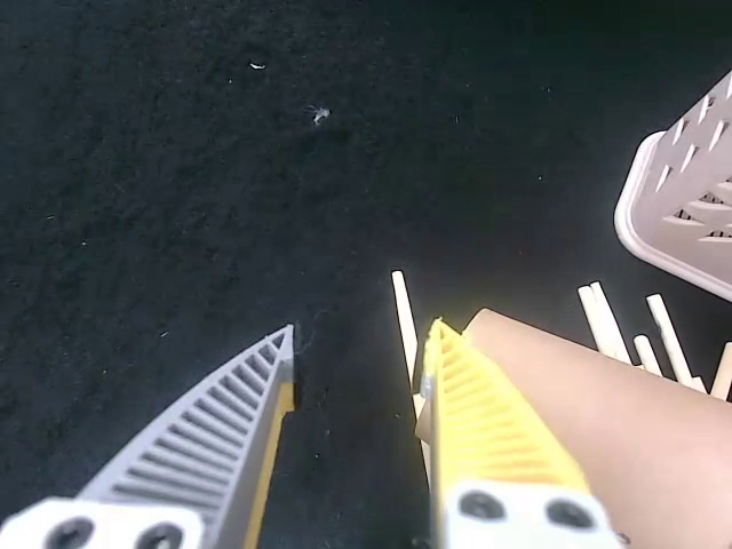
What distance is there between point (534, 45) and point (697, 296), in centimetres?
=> That's roughly 14.6 cm.
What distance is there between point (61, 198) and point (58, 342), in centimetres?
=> That's roughly 6.5 cm.
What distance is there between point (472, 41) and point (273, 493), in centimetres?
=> That's roughly 23.2 cm.
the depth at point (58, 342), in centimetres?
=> Depth: 21.0 cm.
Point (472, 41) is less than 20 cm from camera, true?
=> no
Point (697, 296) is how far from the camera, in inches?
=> That's 9.0 in.
